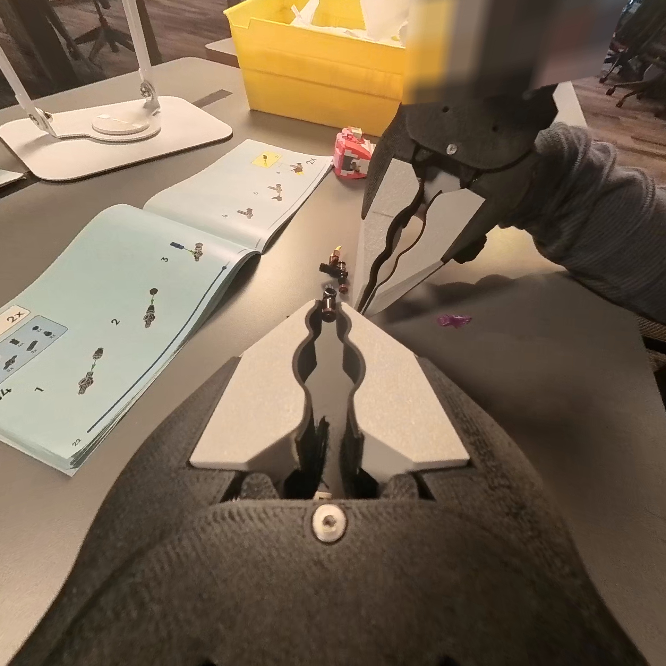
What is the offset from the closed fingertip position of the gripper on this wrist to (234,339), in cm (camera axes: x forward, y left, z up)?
(4.7, 7.0, -2.0)

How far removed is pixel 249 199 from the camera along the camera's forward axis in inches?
11.46

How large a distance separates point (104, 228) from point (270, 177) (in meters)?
0.177

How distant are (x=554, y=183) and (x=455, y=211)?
0.103m

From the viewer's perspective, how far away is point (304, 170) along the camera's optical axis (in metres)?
0.340

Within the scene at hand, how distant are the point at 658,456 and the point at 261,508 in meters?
0.263

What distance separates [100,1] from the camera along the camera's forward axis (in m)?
2.073

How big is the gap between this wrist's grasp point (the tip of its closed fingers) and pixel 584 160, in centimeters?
20.6

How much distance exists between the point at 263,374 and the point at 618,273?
1.051ft

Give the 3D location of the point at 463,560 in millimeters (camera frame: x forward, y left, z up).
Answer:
(46, -21, -37)

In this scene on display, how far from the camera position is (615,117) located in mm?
2807

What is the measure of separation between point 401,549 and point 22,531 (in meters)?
0.184

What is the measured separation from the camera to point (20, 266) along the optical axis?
0.216 m

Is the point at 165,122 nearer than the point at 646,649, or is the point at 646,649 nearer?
the point at 646,649

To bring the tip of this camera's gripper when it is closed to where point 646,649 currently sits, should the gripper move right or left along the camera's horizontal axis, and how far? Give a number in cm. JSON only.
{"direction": "right", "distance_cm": 14.3}

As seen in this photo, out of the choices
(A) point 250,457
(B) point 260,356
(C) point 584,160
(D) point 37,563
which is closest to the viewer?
(A) point 250,457

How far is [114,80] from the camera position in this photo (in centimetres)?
44.2

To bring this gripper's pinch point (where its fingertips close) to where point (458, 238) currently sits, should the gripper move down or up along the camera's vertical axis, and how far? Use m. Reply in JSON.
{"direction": "up", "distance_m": 0.041}

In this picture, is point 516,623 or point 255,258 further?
point 255,258

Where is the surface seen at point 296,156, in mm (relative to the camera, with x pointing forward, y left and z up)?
(359, 47, 227)

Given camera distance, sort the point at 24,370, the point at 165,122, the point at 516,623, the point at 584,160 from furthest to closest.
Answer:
1. the point at 165,122
2. the point at 584,160
3. the point at 24,370
4. the point at 516,623

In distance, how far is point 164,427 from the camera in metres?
0.072

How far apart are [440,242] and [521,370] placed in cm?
11.9

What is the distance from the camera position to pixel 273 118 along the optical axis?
0.422 metres

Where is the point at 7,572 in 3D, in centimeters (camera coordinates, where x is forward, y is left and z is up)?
(12.1, 14.1, -10.3)

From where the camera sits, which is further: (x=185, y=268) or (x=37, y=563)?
(x=185, y=268)

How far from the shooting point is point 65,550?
12.7cm
